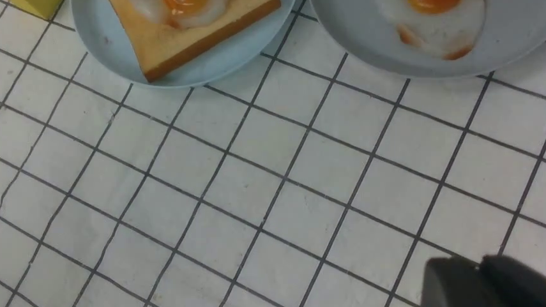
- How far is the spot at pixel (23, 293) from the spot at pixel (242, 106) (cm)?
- about 21.2 centimetres
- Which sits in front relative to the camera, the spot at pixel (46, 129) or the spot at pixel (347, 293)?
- the spot at pixel (347, 293)
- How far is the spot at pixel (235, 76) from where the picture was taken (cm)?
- about 44.0 centimetres
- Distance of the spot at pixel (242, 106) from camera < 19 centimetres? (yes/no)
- no
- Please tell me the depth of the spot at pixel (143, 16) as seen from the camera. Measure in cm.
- about 44.3 centimetres
